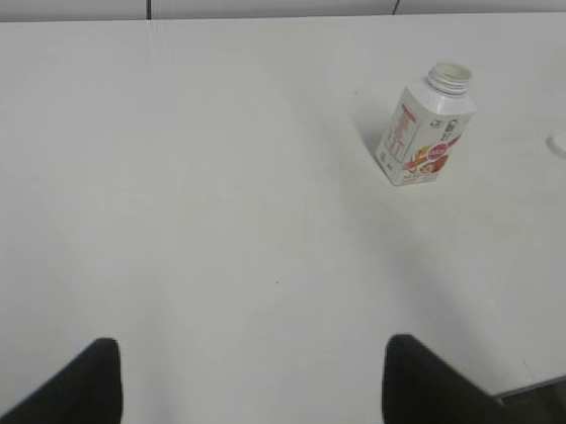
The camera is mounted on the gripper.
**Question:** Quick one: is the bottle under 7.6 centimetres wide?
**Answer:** yes

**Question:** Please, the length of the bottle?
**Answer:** 11.4 centimetres

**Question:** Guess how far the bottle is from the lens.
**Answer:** 41.2 centimetres

